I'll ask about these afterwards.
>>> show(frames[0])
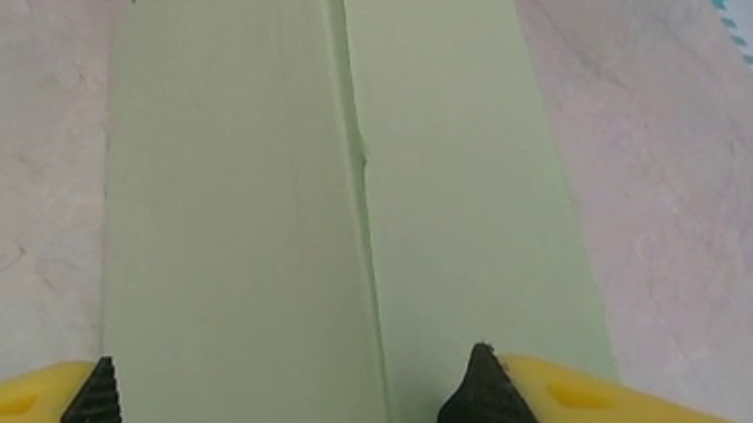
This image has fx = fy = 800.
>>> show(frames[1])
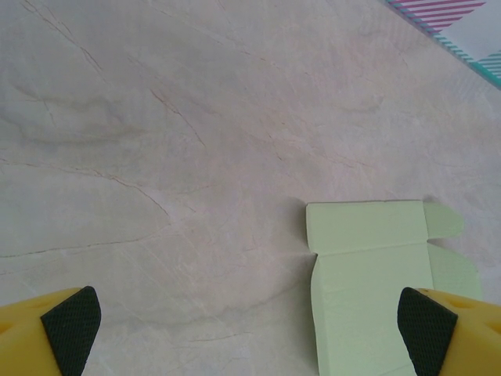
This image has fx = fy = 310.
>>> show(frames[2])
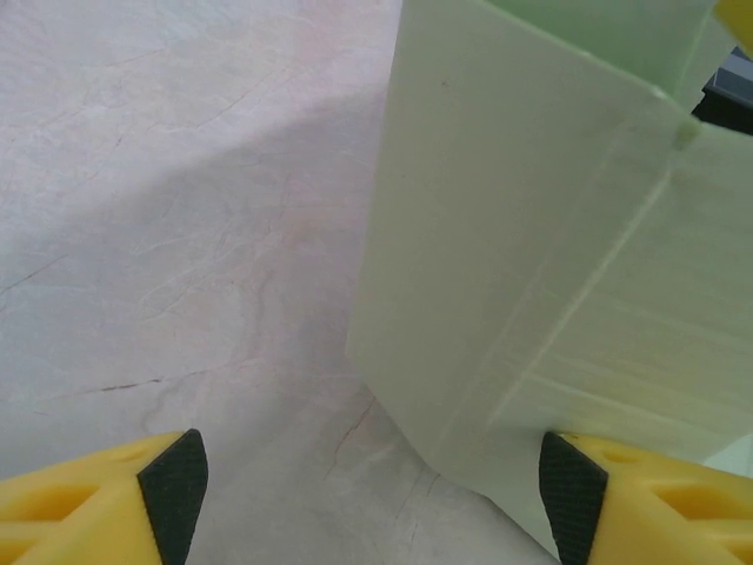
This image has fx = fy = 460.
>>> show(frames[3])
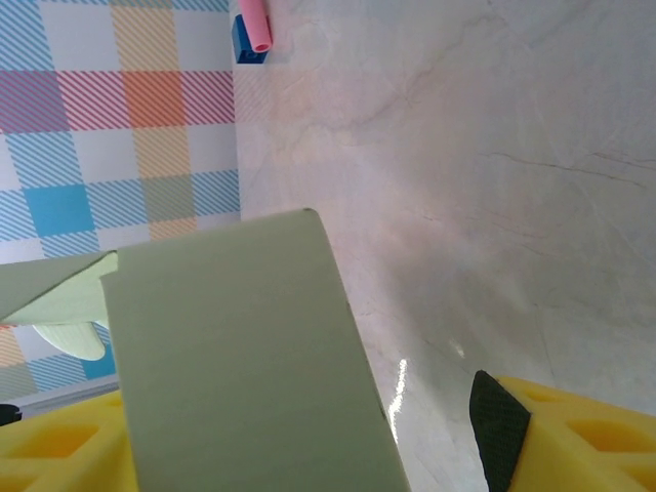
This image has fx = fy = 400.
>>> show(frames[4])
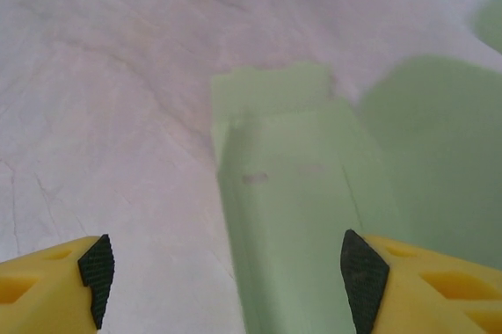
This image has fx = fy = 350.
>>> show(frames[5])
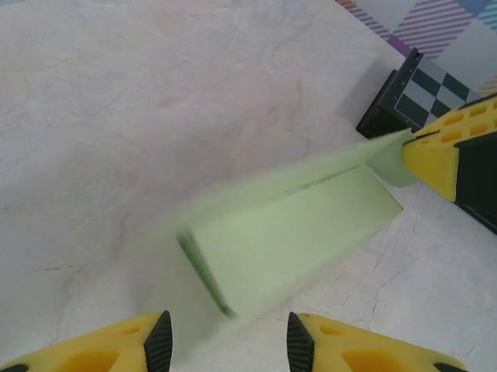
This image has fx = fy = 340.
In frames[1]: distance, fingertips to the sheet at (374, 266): 21 centimeters
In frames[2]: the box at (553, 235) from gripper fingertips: 6 centimeters
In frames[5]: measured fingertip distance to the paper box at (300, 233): 9 centimeters
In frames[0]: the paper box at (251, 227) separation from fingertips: 4 centimeters
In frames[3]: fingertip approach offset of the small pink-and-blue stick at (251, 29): 42 centimeters
